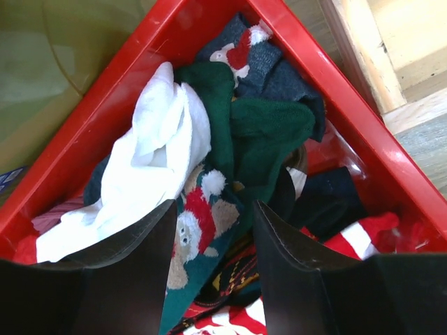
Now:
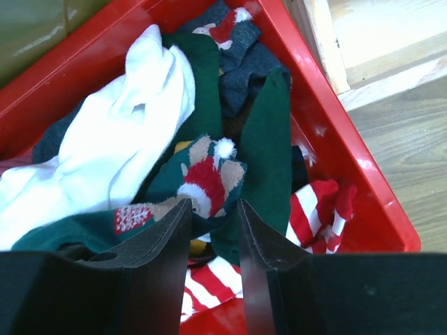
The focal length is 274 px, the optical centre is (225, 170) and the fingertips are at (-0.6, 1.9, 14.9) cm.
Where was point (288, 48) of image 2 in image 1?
[310, 72]
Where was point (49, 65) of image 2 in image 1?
[73, 127]
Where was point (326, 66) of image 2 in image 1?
[370, 79]
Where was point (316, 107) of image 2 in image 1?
[355, 134]
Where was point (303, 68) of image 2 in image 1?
[332, 93]
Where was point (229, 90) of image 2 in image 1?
[250, 124]
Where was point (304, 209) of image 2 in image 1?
[354, 248]
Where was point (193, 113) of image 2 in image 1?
[209, 154]
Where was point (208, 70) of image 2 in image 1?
[219, 105]
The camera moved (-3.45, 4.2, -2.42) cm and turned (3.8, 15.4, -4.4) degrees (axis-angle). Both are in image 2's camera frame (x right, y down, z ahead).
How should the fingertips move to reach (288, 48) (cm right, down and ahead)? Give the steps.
Same point in image 1: (310, 72)
Lens distortion: small
With the camera's turn undone = (310, 72) rotated by (-3.8, -15.4, 4.4) degrees = (239, 100)
Shift in y = 100 - 48 = 52 px
Pixels from centre = 100 - 170 = -70 px
Depth = (focal length * move down - pixels from centre * move ahead) / shift = (274 * 4.2 - (-70) * (-2.42)) / 52 = (1150.8 - 169.4) / 52 = 981.4 / 52 = 18.9 cm
Right of the camera = (x - centre x) * depth / focal length = (288 - 225) * 18.9 / 274 = 4.3 cm
Down from the camera = (y - centre y) * depth / focal length = (48 - 170) * 18.9 / 274 = -8.4 cm
Offset = (right, down, depth) - fingertips = (4.3, -8.4, 18.9) - (-0.6, 1.9, 14.9) = (4.9, -10.3, 4.0) cm
If I closed now, would that point be between the fingertips? no
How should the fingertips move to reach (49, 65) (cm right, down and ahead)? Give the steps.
Same point in image 1: (73, 127)
Lens distortion: small
With the camera's turn undone = (73, 127) rotated by (-3.8, -15.4, 4.4) degrees = (-36, 121)
Shift in x = -36 - 49 = -85 px
Pixels from centre = -36 - 225 = -261 px
Depth = (focal length * move right - pixels from centre * move ahead) / shift = (274 * (-3.45) - (-261) * (-2.42)) / (-85) = (-945.3 - 631.62) / (-85) = -1576.92 / (-85) = 18.6 cm
Right of the camera ≈ -12.1 cm
Down from the camera ≈ -7.2 cm
Offset = (right, down, depth) - fingertips = (-12.1, -7.2, 18.6) - (-0.6, 1.9, 14.9) = (-11.5, -9.1, 3.7) cm
If I closed now, would that point be between the fingertips? no
